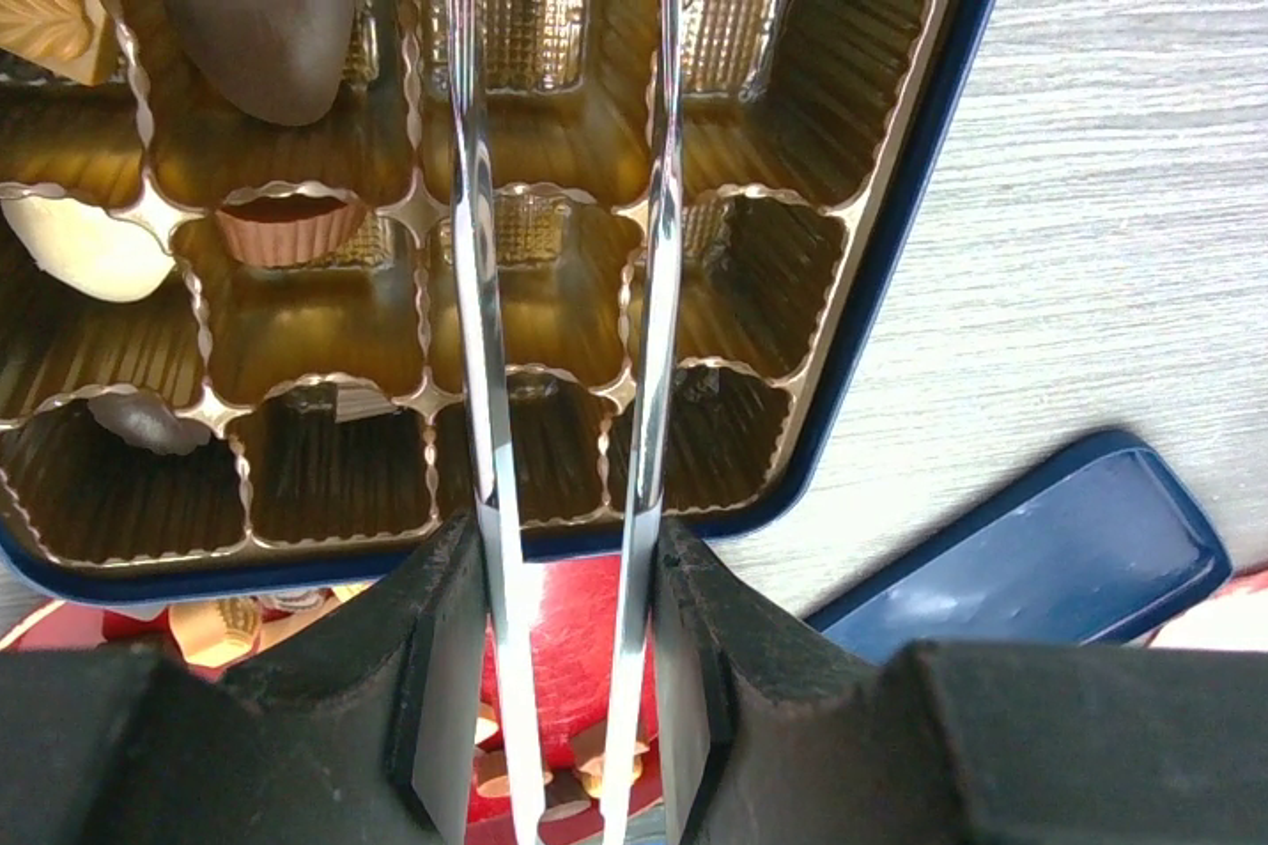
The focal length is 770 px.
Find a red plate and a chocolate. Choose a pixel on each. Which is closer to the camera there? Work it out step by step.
Red plate: at (579, 592), depth ~ 29.8 cm
Chocolate: at (282, 231), depth ~ 14.9 cm
Depths: 14.9 < 29.8
Closer: chocolate
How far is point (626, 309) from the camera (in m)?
0.170
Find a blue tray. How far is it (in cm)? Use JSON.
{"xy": [303, 574], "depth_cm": 18.4}
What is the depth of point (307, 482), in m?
0.196
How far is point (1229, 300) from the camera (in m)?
0.263
